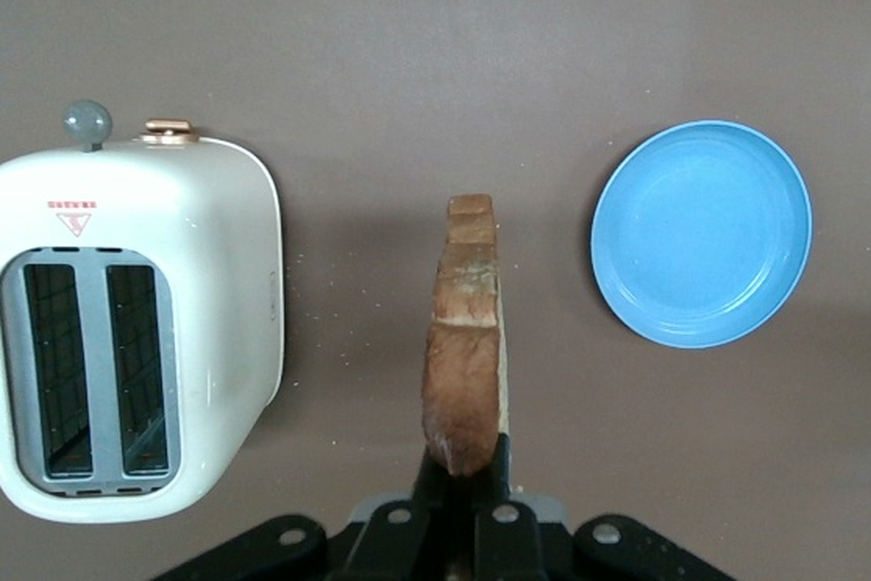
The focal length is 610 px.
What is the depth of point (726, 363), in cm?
56.9
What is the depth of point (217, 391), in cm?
36.3
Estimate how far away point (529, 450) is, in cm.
56.1
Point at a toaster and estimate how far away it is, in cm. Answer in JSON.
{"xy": [144, 300], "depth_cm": 36.5}
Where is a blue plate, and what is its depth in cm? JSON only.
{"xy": [703, 222], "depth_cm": 53.2}
